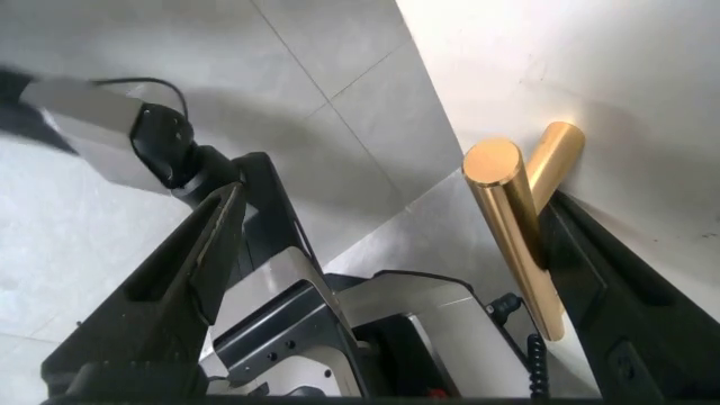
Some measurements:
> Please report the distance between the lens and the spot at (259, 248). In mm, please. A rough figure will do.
579 millimetres
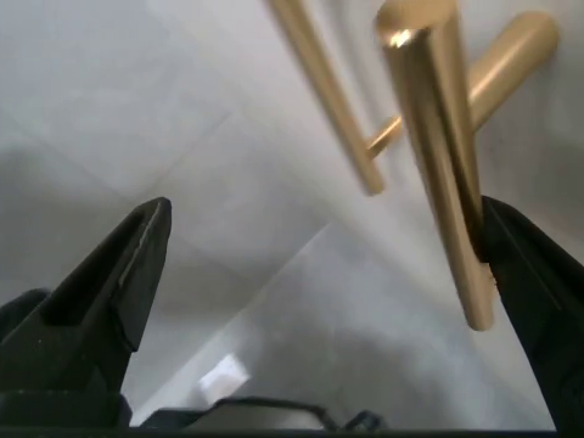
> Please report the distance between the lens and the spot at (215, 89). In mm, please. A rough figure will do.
627 millimetres
